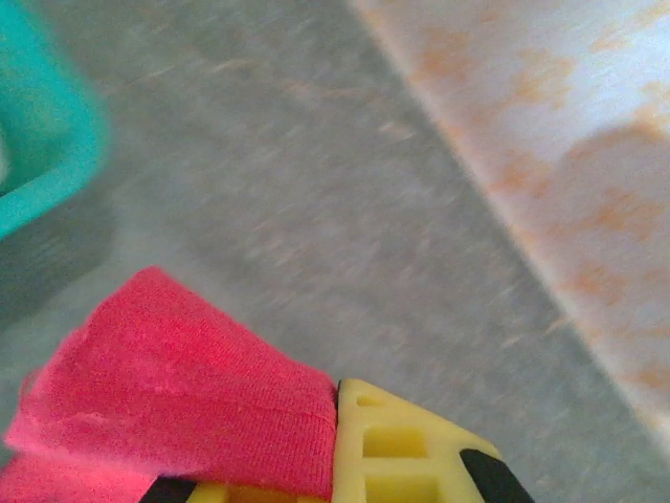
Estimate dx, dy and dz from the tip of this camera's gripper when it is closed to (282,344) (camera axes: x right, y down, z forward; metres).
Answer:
(-0.038, 0.035, 0.221)

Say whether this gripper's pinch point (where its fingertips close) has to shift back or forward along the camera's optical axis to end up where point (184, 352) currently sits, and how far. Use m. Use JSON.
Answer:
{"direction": "back", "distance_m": 0.020}

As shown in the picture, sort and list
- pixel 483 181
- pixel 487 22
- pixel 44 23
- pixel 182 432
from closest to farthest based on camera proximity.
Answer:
pixel 182 432 < pixel 44 23 < pixel 487 22 < pixel 483 181

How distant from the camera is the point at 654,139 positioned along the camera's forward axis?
0.314 meters

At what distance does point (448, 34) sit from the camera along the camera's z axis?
37.1 cm

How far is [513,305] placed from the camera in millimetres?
425

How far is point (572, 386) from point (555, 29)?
35.3 cm

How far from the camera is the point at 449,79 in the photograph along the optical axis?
0.398 m

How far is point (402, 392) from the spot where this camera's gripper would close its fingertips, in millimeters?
279

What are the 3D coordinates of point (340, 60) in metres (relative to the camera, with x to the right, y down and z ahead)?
(0.010, -0.179, 0.382)

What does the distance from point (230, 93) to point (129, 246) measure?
0.145m

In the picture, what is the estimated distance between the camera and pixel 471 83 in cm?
38.6

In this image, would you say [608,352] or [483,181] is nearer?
[483,181]

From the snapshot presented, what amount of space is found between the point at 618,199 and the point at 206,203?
351mm

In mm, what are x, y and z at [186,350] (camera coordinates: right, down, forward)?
(-26, 17, 73)

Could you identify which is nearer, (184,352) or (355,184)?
(184,352)

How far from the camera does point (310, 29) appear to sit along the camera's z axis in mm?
373

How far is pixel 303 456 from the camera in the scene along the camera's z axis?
0.205 feet

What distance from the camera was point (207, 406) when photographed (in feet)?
0.218

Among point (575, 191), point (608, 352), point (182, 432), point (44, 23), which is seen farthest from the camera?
point (608, 352)

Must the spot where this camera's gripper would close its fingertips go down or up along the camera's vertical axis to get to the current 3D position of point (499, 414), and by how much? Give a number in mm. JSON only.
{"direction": "down", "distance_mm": 121}

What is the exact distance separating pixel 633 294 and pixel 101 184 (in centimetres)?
48.6

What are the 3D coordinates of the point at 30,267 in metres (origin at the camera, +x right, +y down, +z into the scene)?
(-0.187, 0.009, 0.254)

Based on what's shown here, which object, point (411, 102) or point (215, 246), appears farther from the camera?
point (411, 102)

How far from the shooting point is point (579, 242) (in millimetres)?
413

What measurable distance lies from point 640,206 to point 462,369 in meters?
0.209

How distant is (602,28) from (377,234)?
0.223 metres
